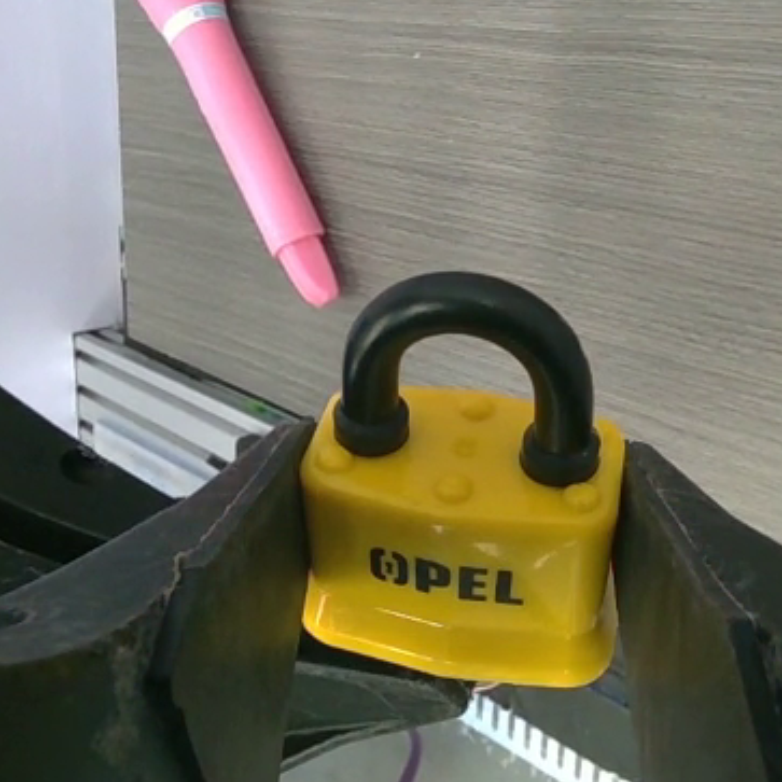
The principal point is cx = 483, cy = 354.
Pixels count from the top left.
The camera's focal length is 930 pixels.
Give three numbers, x, y, z, in inches: the position of the yellow padlock relative to the camera, with axes x right, y down, z forward.
=> (-0.1, 0.7, 4.9)
